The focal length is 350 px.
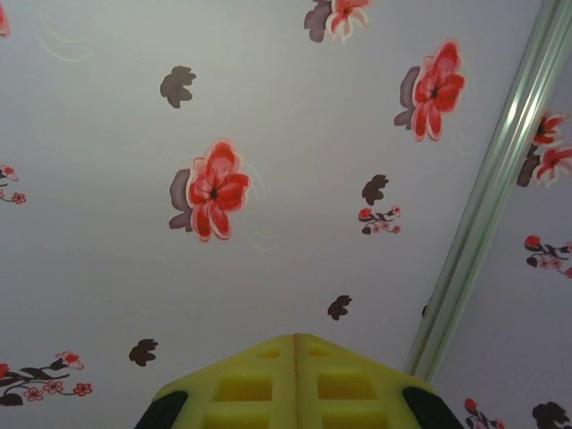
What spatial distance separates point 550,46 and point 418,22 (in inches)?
6.71

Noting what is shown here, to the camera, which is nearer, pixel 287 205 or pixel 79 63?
pixel 79 63

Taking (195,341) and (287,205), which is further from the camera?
(195,341)

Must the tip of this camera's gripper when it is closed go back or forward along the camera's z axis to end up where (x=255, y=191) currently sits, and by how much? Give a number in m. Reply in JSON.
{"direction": "forward", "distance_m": 0.323}

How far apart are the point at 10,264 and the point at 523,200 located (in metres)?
0.616

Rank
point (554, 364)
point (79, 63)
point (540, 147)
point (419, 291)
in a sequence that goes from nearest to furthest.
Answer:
1. point (79, 63)
2. point (554, 364)
3. point (540, 147)
4. point (419, 291)

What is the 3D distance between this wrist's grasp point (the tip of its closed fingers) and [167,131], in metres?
0.331

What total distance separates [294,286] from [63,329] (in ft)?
0.931

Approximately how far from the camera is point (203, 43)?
1.154 ft

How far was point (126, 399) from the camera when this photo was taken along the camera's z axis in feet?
1.502

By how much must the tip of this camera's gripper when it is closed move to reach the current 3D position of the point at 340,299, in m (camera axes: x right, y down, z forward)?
(0.072, 0.085, 0.405)

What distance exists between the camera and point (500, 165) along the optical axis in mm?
460

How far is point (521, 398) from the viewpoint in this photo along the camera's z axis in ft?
1.383

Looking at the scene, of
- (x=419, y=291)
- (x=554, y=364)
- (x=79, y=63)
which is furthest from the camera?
(x=419, y=291)

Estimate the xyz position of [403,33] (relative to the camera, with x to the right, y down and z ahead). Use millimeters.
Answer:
(133, -210, 400)

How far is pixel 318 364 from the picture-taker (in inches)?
2.89

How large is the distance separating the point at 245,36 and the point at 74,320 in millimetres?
377

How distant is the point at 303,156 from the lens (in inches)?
16.43

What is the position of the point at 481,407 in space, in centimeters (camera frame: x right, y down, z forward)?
(26.2, 26.2, 46.8)

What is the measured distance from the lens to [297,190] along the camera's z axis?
16.88 inches

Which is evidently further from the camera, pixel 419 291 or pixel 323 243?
pixel 419 291

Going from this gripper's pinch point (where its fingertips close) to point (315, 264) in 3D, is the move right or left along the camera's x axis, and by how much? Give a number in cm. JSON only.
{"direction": "right", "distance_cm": 3.4}

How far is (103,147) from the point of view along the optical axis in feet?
1.177

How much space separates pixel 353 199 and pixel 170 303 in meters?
0.267

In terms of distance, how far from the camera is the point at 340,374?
7.1 centimetres

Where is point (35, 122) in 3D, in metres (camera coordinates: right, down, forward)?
(-0.247, -0.090, 0.336)

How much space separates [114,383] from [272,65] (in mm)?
439
